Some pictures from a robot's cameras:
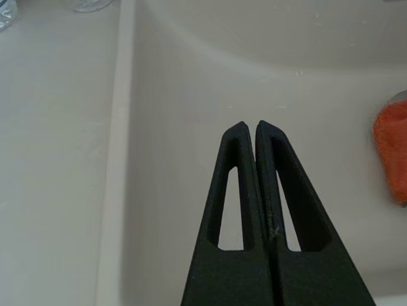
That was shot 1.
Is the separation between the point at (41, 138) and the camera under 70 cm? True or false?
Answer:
true
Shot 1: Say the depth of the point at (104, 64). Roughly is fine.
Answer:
41 cm
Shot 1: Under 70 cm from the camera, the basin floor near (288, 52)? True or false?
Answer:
true
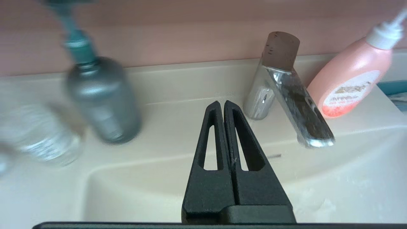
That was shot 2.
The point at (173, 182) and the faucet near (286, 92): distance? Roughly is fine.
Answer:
25 cm
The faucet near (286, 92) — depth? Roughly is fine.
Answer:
27 cm
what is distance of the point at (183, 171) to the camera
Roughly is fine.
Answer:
37 cm
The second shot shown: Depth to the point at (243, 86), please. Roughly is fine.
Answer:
40 cm
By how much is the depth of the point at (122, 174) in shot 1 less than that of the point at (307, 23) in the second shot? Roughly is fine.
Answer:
8 cm
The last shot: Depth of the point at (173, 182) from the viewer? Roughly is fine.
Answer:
38 cm
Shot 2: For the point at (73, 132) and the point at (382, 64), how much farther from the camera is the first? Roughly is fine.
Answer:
6 cm
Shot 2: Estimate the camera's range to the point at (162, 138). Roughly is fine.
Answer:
37 cm
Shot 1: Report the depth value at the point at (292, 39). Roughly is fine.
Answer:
43 cm
